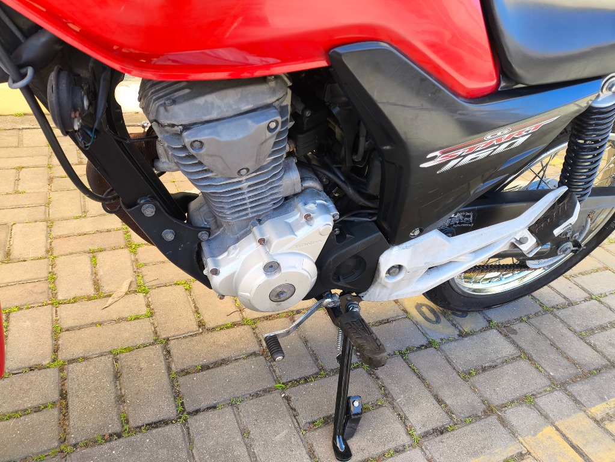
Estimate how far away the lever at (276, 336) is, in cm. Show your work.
Endpoints: (267, 349), (339, 302)
True span ≈ 15.2 cm
Span in pixels = √((339 − 267)² + (349 − 302)²) = 86 px
Focal length ≈ 440 px
Distance = focal length × true span / span in pixels = 440 × 15.2 / 86 = 77.8 cm
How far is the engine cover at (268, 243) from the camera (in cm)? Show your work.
Endpoints: (207, 276), (337, 212)
True span ≈ 23.9 cm
Span in pixels = √((337 − 207)² + (276 − 212)²) = 145 px
Distance = focal length × true span / span in pixels = 440 × 23.9 / 145 = 72.5 cm
